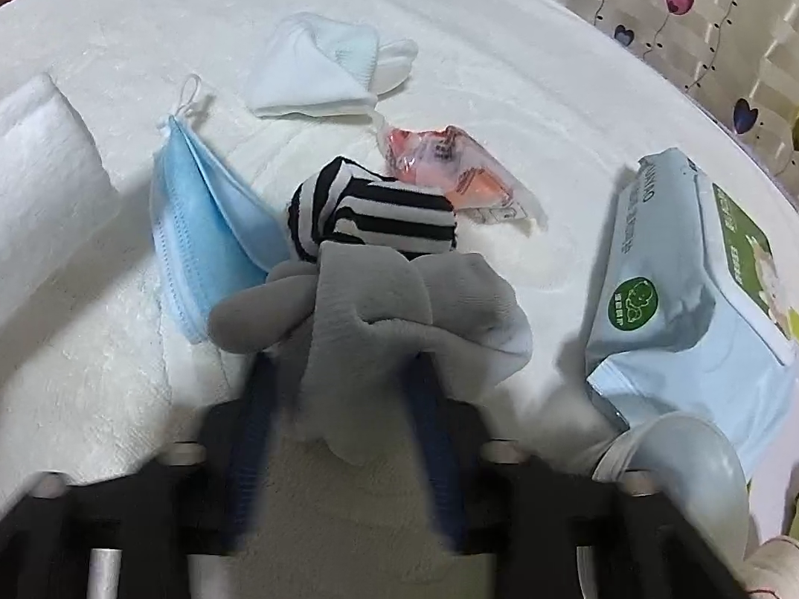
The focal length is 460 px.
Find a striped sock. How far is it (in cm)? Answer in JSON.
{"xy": [370, 214], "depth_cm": 13.9}
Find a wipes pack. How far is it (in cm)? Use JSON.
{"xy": [690, 303], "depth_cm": 12.3}
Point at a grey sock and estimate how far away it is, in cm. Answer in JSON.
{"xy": [378, 318], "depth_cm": 10.9}
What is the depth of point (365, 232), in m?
0.14
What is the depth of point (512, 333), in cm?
12.1
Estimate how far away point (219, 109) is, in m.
0.21
